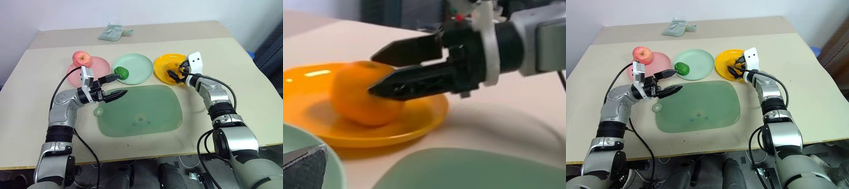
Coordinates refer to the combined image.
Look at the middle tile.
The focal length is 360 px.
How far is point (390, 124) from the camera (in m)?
0.355
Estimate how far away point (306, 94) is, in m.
0.399
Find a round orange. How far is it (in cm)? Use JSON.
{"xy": [364, 94], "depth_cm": 32.2}
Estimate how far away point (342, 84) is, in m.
0.325
